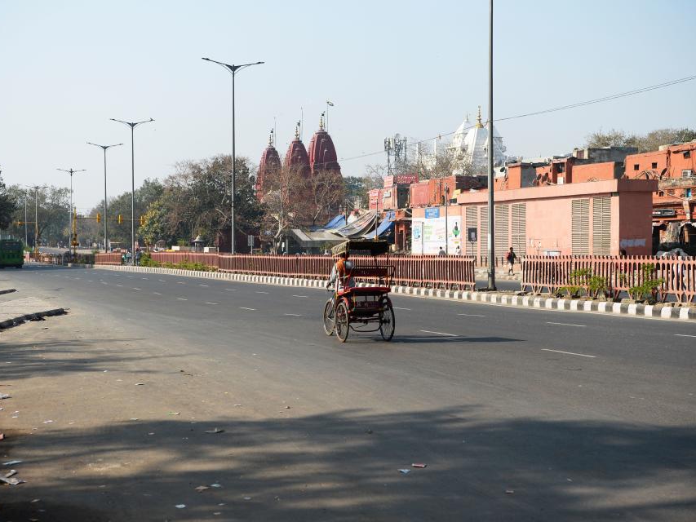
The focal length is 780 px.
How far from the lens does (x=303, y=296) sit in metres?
27.7

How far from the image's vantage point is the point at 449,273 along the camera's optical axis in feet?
95.6

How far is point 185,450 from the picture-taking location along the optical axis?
6081 mm

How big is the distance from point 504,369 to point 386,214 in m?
56.5

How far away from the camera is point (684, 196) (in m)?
41.3

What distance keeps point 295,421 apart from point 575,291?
17946 millimetres

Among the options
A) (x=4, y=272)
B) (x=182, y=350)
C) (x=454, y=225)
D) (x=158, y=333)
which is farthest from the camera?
(x=4, y=272)

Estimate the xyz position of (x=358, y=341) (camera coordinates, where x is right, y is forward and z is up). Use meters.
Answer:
(0.19, 13.61, -1.41)

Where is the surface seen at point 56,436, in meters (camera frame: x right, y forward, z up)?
(-2.50, 6.66, -1.51)

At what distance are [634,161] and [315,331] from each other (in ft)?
126

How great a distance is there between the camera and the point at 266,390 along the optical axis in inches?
342

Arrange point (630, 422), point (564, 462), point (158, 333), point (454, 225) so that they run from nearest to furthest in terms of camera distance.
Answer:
1. point (564, 462)
2. point (630, 422)
3. point (158, 333)
4. point (454, 225)

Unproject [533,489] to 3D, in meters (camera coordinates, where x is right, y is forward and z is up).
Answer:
(1.18, 4.95, -1.45)

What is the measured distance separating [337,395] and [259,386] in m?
1.08

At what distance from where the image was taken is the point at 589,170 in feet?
158

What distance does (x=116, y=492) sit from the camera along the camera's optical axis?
508 centimetres

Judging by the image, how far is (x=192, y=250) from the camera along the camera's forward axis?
7345 centimetres

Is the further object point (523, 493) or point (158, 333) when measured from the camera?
point (158, 333)

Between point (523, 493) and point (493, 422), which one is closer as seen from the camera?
point (523, 493)

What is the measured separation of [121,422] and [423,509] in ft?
11.7

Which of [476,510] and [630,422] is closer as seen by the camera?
[476,510]

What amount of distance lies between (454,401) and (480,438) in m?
1.56

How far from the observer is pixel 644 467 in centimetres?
540
